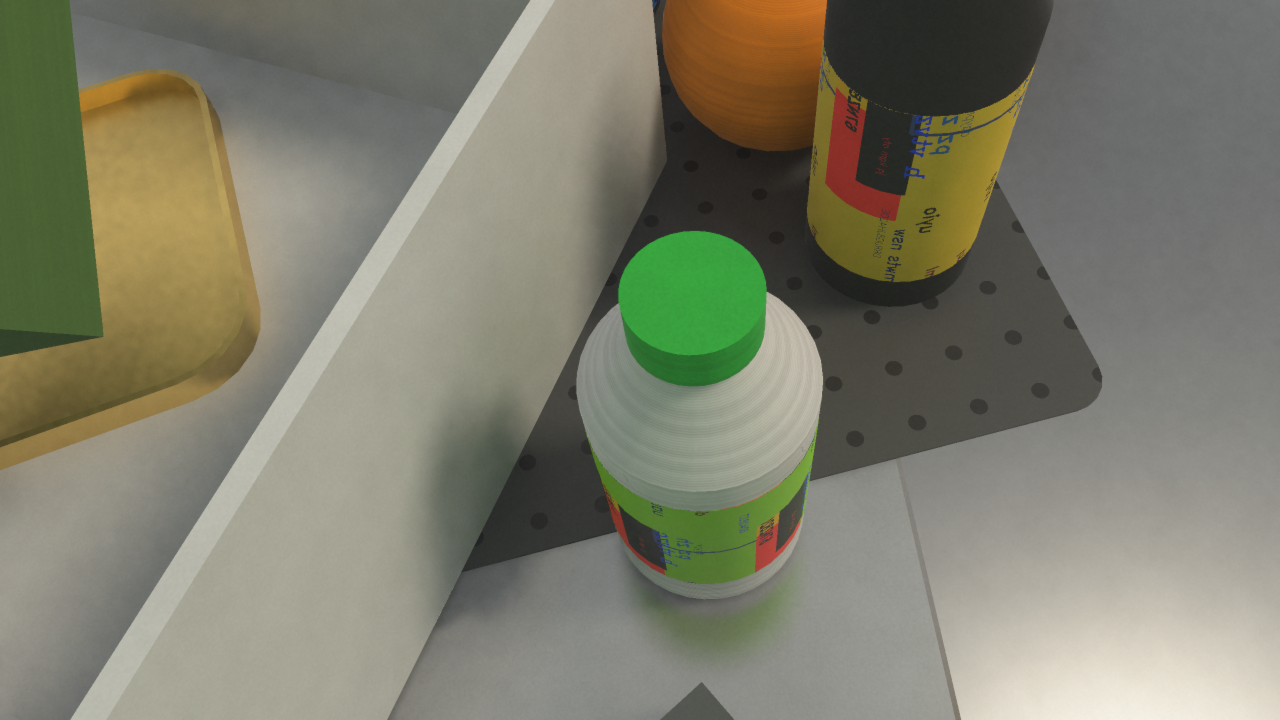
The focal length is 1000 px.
[request] Say the depth of the point at (1019, 205). (in centimeters)
[reply] 141.2 cm.
[request] Please give distance of the bottle at (702, 416) from the point at (87, 67). (in centimeters)
[reply] I get 35.1 cm.
[request] distance from camera to the point at (794, 60)? (in centimeters)
[reply] The depth is 31.5 cm.
[request] between the point at (434, 488) and the bottle at (702, 416) which is further from camera
[reply] I'd go with the point at (434, 488).
[request] So how far is the point at (434, 488) from the point at (1019, 205)? (in centimeters)
[reply] My estimate is 131.2 cm.
[request] I'd like to know the distance between the point at (429, 381) and the point at (281, 323). (in centimeters)
[reply] That's roughly 12.9 cm.
[request] The point at (281, 323) is it farther from camera than the point at (87, 67)? Write 1 for yes and 0 for no.
[reply] 0
